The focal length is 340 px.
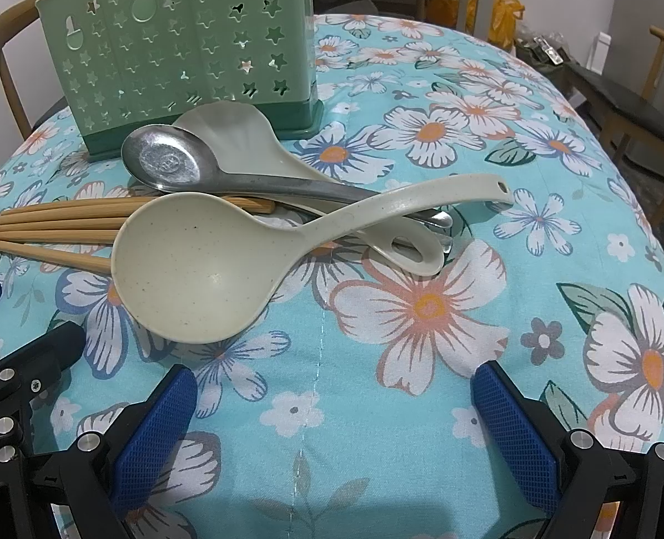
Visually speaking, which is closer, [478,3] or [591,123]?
[478,3]

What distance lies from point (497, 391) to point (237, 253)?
97 millimetres

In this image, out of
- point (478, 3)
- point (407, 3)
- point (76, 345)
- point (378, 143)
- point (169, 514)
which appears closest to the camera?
point (169, 514)

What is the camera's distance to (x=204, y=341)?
0.10m

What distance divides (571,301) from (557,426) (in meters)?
0.07

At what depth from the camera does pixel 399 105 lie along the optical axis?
0.21 m

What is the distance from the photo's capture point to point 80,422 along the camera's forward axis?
89 mm

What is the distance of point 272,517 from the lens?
0.07 meters

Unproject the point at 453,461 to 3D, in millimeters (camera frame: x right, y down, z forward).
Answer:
(35, 55, 83)

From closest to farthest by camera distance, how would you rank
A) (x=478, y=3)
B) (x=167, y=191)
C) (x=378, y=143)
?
(x=167, y=191) < (x=378, y=143) < (x=478, y=3)

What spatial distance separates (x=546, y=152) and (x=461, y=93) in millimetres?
89

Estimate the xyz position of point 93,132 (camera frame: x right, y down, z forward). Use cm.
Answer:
(-17.7, -10.2, 19.2)

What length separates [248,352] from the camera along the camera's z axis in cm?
10.9

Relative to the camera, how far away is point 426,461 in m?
0.08

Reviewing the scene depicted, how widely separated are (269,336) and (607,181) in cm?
21.4

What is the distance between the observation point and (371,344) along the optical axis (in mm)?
110

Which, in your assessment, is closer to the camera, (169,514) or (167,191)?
(169,514)

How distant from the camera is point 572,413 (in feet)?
0.28

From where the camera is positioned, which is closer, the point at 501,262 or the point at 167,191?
the point at 501,262

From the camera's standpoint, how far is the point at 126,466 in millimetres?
61

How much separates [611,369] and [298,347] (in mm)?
119

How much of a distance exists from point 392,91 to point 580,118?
186mm

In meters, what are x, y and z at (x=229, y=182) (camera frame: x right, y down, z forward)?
(-0.050, -0.042, 0.156)
